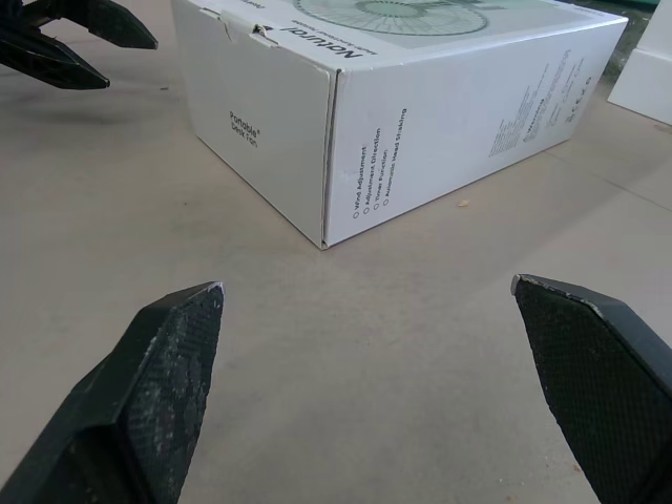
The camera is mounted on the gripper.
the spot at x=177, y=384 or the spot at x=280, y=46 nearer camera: the spot at x=177, y=384
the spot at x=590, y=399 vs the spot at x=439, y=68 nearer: the spot at x=590, y=399
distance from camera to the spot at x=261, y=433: 0.129 meters
